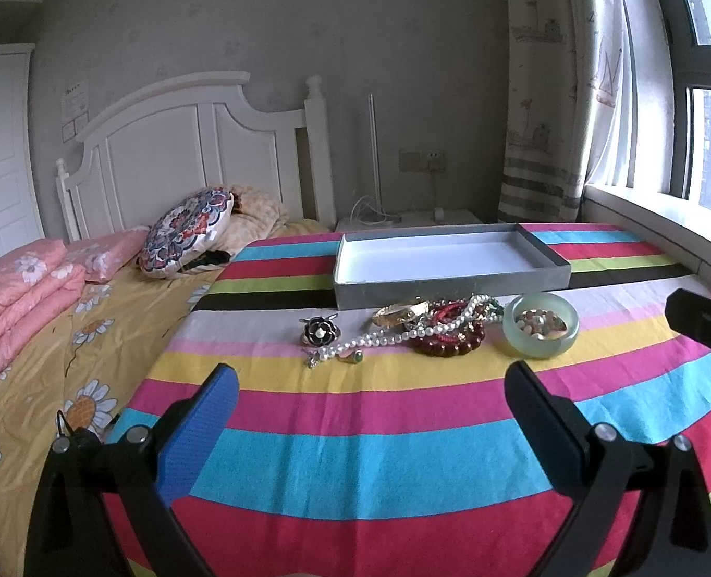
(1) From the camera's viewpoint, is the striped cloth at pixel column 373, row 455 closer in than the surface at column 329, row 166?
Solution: Yep
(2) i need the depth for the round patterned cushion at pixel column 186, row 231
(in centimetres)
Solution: Around 82.9 centimetres
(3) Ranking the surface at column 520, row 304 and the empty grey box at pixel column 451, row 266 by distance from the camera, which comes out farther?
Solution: The empty grey box at pixel column 451, row 266
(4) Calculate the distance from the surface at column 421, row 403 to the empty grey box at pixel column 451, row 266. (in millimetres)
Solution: Around 245 millimetres
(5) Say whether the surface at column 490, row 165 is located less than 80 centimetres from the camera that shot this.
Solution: Nope
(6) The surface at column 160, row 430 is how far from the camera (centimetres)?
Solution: Around 6.8 centimetres
